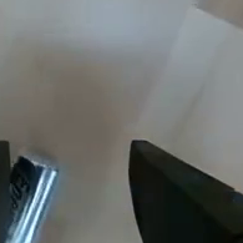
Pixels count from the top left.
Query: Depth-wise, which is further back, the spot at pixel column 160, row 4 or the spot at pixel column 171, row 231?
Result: the spot at pixel column 160, row 4
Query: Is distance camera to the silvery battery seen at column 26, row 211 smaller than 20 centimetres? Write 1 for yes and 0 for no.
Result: 1
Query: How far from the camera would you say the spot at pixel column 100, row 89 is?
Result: 11.4 centimetres
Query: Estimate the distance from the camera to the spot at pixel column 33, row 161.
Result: 11.0 centimetres
